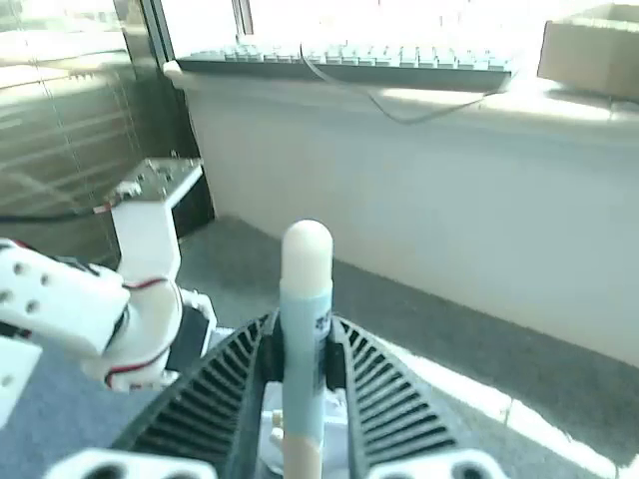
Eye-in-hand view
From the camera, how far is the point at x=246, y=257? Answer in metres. 0.732 metres
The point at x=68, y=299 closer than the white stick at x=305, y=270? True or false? false
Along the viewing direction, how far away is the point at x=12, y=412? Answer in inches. 20.2 inches
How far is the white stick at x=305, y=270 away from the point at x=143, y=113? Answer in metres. 0.706 metres
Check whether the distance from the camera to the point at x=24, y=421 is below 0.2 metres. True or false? false
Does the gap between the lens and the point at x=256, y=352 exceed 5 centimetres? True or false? true
